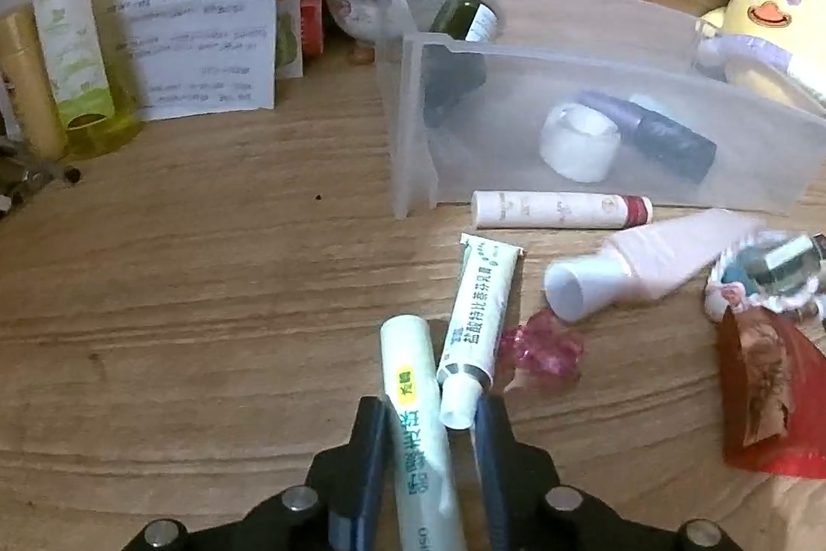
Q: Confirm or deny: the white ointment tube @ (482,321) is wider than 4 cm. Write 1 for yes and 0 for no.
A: 0
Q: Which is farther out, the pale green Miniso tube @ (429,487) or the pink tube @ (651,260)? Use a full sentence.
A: Of the pale green Miniso tube @ (429,487) and the pink tube @ (651,260), the camera is farther from the pink tube.
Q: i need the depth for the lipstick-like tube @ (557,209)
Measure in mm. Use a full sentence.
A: In camera coordinates, the lipstick-like tube @ (557,209) has a depth of 186 mm.
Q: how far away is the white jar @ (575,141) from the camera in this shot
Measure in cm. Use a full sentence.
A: The camera sees the white jar @ (575,141) at a depth of 17.6 cm.
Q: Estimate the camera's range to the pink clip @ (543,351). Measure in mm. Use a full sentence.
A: The estimated depth of the pink clip @ (543,351) from the camera is 151 mm.
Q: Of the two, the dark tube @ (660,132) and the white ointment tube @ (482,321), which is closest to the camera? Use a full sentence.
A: Comparing how far the dark tube @ (660,132) and the white ointment tube @ (482,321) are from the camera, the nearer is the white ointment tube.
